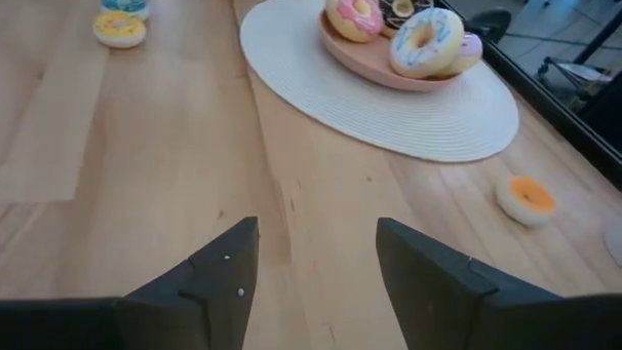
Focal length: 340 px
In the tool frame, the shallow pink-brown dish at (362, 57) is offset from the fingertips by 3.0 inches to the right, 1.9 inches up and 13.1 inches forward.
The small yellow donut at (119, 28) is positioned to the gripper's left.
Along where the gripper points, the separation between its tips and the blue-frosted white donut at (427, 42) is 12.1 inches.
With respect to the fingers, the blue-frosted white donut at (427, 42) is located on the right.
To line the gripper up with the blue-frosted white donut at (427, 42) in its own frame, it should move 5.6 inches to the right and 2.5 inches up.
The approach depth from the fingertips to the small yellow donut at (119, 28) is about 10.4 inches.
